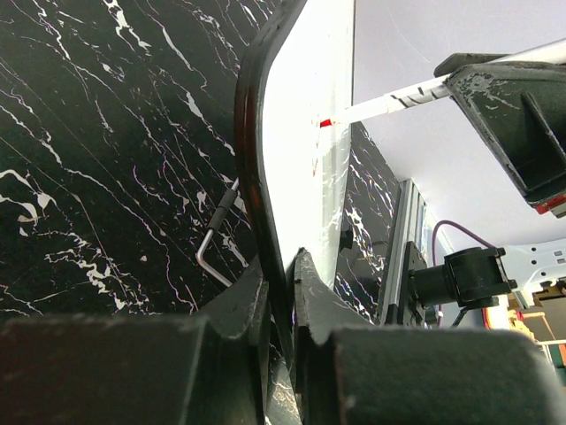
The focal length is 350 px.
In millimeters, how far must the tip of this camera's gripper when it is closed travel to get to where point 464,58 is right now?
132

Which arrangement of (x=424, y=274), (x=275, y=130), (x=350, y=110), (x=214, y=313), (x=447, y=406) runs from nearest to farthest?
(x=447, y=406)
(x=214, y=313)
(x=275, y=130)
(x=350, y=110)
(x=424, y=274)

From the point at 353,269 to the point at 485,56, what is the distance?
346mm

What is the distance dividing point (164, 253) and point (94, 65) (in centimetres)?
16.2

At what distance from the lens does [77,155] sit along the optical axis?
24.1 centimetres

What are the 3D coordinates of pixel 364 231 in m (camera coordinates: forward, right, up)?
(0.542, 0.126, -0.025)

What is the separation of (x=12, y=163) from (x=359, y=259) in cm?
41.2

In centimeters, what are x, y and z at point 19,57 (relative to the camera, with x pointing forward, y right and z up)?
(23.3, -18.0, 10.7)

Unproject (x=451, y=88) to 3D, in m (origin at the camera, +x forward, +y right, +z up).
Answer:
(0.160, 0.078, 0.060)

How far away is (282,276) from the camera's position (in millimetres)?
111

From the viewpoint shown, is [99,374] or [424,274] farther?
[424,274]

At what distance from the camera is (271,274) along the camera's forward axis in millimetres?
109

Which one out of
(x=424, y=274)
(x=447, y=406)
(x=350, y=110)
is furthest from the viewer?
(x=424, y=274)

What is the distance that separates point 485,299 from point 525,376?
57.4 centimetres

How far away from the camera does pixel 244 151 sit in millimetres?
93

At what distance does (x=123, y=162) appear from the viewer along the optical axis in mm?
266

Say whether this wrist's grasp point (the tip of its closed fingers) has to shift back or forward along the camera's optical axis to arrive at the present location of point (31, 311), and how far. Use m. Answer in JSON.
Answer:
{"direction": "forward", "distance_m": 0.043}

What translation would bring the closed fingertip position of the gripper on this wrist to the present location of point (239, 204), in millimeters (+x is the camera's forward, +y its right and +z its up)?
(200, -44, 31)

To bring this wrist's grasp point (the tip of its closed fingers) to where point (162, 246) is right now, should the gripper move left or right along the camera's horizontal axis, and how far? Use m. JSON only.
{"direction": "left", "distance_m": 0.093}

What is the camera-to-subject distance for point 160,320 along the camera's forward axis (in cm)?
3.5

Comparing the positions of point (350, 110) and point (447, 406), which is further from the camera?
point (350, 110)

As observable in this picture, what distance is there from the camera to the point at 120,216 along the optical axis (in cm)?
25.0

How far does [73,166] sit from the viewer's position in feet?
0.773

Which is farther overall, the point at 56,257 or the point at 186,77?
the point at 186,77

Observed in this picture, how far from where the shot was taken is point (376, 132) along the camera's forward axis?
743 mm

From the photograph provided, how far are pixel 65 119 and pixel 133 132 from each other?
0.165ft

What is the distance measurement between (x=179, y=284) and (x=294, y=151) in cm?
17.7
